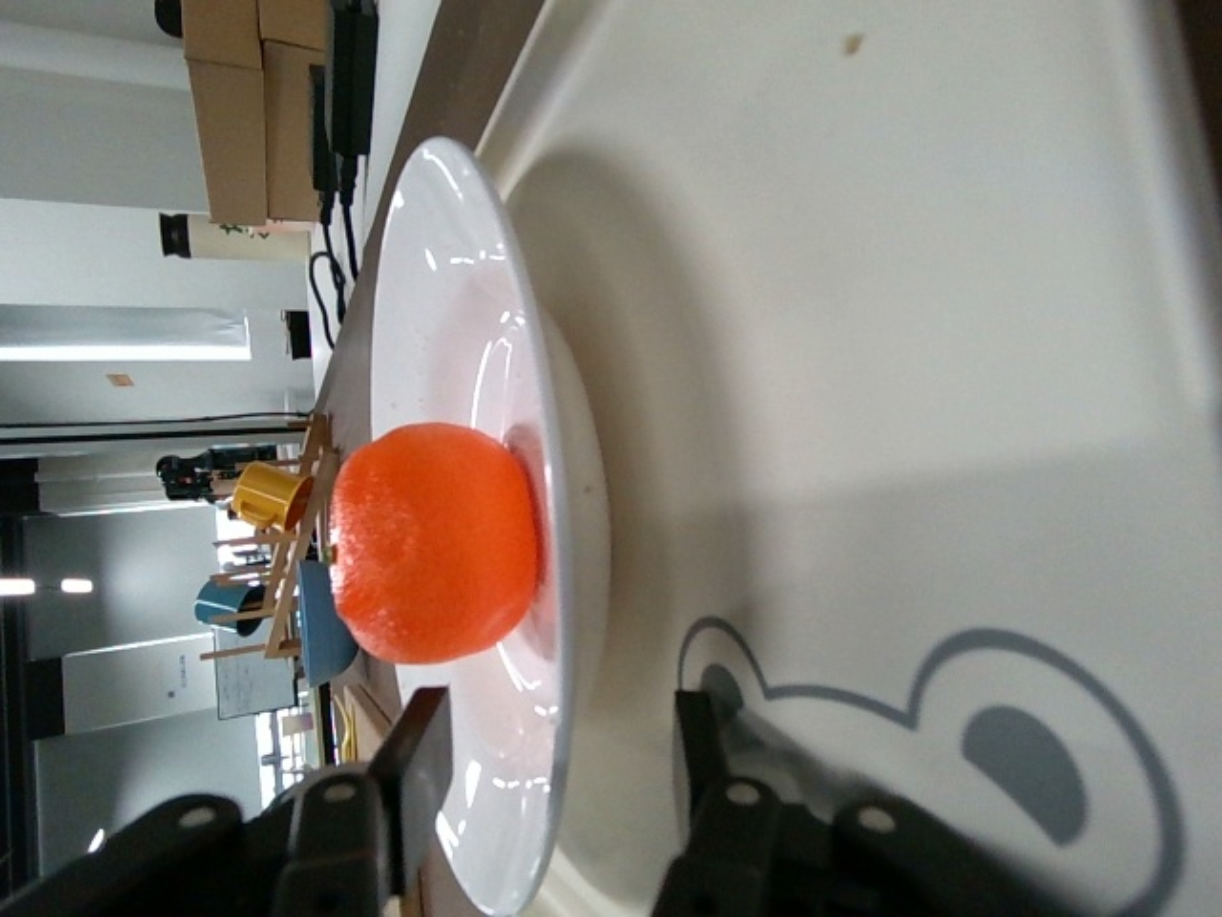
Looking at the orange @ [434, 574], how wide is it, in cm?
It's about 5.7 centimeters across.
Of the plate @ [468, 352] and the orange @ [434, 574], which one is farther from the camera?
the plate
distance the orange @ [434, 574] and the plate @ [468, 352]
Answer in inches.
Around 3.9 inches.
